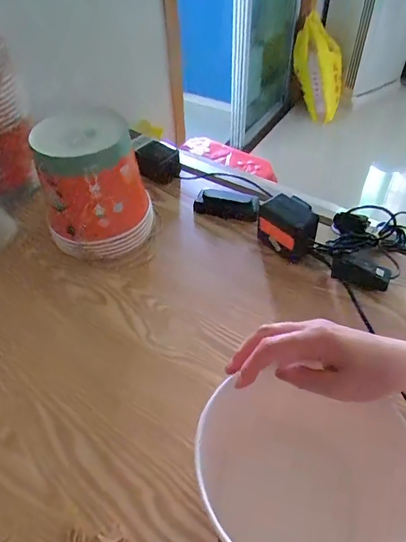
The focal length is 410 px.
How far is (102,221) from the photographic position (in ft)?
1.909

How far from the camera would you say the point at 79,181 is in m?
0.539

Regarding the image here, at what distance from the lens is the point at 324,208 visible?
72.3cm

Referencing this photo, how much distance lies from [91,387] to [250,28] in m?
2.031

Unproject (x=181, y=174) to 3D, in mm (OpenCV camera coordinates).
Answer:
(-40, -178, 749)

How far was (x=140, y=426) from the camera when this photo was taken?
457mm

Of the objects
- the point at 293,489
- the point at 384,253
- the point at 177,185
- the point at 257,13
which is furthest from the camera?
the point at 257,13

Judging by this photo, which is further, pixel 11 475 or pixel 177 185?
pixel 177 185

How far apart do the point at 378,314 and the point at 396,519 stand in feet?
0.774

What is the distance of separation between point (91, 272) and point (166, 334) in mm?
154

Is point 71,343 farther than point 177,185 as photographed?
No

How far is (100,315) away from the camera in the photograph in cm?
55.5

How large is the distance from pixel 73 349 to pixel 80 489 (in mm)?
169

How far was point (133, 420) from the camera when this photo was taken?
1.518ft

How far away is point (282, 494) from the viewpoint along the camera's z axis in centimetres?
41.9

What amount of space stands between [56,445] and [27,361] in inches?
4.86

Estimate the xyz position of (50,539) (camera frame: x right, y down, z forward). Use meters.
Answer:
(-0.143, 0.252, 0.381)

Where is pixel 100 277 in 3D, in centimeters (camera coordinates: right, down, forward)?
(-15.2, 1.0, 60.2)

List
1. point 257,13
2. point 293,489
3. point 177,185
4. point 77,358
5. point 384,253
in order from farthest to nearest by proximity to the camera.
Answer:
point 257,13 > point 177,185 > point 384,253 > point 77,358 > point 293,489

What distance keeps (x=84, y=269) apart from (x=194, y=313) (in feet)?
0.587

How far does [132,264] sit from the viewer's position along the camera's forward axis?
636mm

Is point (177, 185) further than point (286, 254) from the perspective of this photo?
Yes

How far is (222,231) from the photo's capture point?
2.195ft
